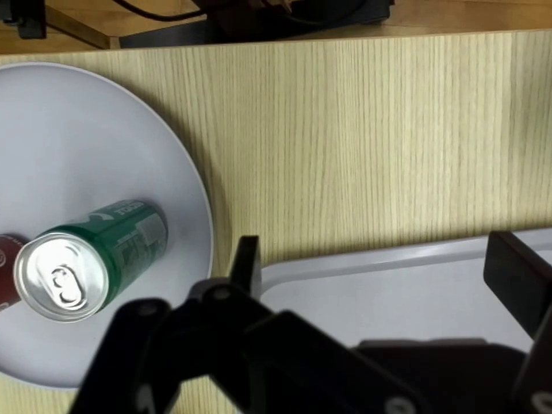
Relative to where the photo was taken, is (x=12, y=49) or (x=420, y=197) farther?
(x=12, y=49)

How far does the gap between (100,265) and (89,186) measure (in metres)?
0.125

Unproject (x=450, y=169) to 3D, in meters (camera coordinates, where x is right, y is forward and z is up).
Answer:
(0.131, 0.309, 0.028)

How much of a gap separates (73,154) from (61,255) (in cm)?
12.6

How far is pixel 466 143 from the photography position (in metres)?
0.305

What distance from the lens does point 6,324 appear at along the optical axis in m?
0.373

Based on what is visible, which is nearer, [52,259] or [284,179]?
[52,259]

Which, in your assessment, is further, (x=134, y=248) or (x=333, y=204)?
(x=333, y=204)

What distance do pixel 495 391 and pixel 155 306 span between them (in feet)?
0.259

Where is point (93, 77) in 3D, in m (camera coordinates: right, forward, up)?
(-0.137, 0.321, 0.097)

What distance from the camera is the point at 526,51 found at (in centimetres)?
29.0

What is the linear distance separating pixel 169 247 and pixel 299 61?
0.584 feet

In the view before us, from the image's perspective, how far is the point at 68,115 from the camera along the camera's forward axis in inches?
13.22

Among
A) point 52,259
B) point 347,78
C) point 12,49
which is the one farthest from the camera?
point 12,49

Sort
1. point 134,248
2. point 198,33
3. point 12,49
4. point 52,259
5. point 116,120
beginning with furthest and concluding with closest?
point 12,49 → point 198,33 → point 116,120 → point 134,248 → point 52,259

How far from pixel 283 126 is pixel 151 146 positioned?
0.339 feet

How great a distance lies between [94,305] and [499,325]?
28.9cm

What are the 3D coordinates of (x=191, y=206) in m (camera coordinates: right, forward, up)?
(-0.066, 0.332, 0.001)

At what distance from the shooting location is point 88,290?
246 mm

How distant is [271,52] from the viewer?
31.2 cm

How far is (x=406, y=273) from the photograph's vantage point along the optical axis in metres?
0.323

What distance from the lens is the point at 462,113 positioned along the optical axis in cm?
30.2

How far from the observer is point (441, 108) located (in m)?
0.303
